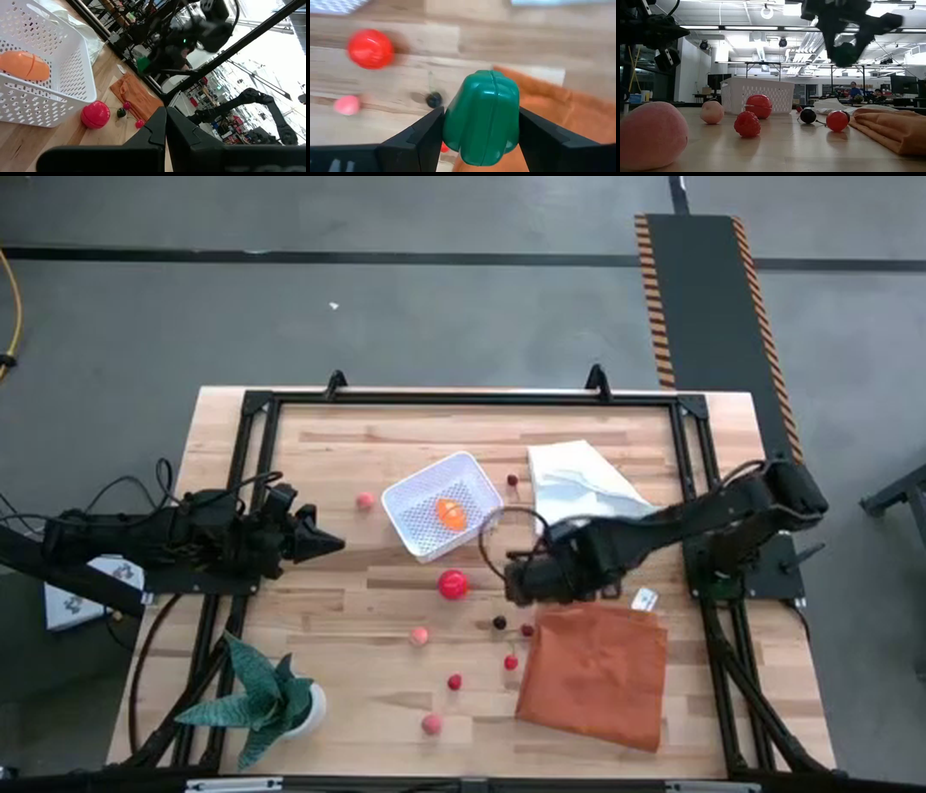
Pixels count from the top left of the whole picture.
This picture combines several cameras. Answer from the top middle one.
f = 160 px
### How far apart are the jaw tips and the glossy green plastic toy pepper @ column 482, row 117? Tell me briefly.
roughly 2.9 centimetres

